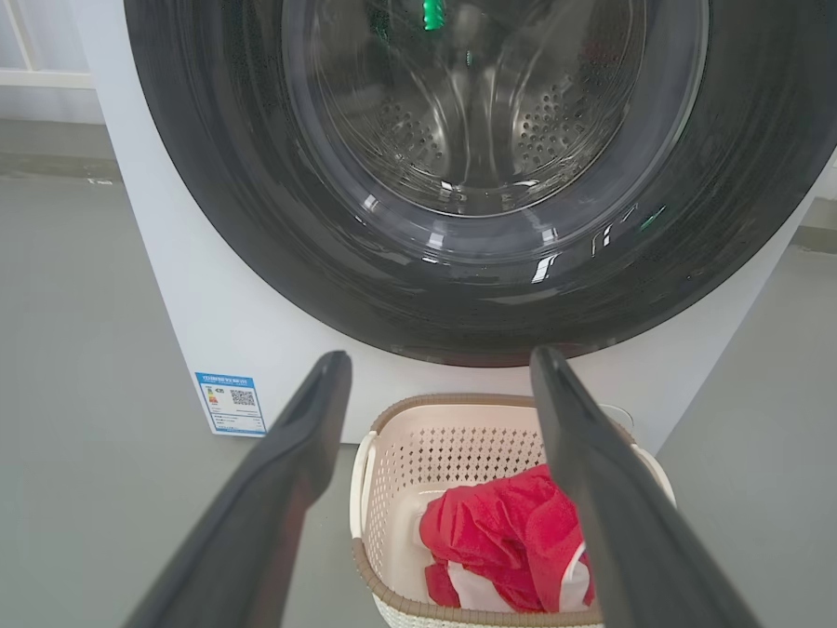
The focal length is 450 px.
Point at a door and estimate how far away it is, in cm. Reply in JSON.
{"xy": [775, 196], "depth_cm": 34.2}
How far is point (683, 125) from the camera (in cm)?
35.2
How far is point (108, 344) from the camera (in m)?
0.662
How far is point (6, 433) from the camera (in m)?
0.530
